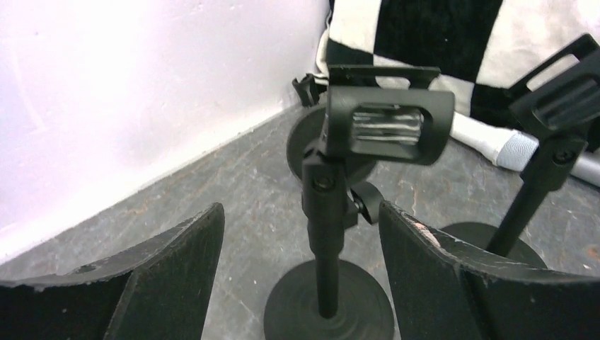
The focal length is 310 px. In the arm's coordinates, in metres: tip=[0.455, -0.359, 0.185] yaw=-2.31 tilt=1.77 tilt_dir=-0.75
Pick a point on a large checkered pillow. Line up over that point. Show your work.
Large checkered pillow: pixel (486, 39)
Where the gripper would land: (317, 337)
Error right in the picture ≈ 0.214 m
Error up in the picture ≈ 0.265 m
Picture right, in the arm's axes = (cos(yaw), sin(yaw)) = (cos(-2.31), sin(-2.31)) = (-0.674, -0.739)
Picture up, in the arm's axes = (-sin(yaw), cos(yaw)) = (0.739, -0.674)
Move = error right × picture right + error up × picture up = 0.214 × (-0.674, -0.739) + 0.265 × (0.739, -0.674) = (0.052, -0.337) m
New position = tip + move = (0.455, -0.359) + (0.052, -0.337) = (0.507, -0.696) m
Length of the move = √(0.052² + (-0.337)²) = 0.341 m
Already lined up (within 0.02 m)? 0.341 ≥ 0.02, so no
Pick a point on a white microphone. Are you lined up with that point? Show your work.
White microphone: pixel (505, 145)
Where the gripper would land: (317, 337)
Error right in the picture ≈ 0.240 m
Error up in the picture ≈ 0.204 m
Picture right, in the arm's axes = (cos(yaw), sin(yaw)) = (cos(-2.31), sin(-2.31)) = (-0.674, -0.739)
Picture up, in the arm's axes = (-sin(yaw), cos(yaw)) = (0.739, -0.674)
Move = error right × picture right + error up × picture up = 0.240 × (-0.674, -0.739) + 0.204 × (0.739, -0.674) = (-0.011, -0.315) m
New position = tip + move = (0.455, -0.359) + (-0.011, -0.315) = (0.444, -0.674) m
Length of the move = √((-0.011)² + (-0.315)²) = 0.315 m
Lined up (within 0.02 m)? 0.315 ≥ 0.02, so no
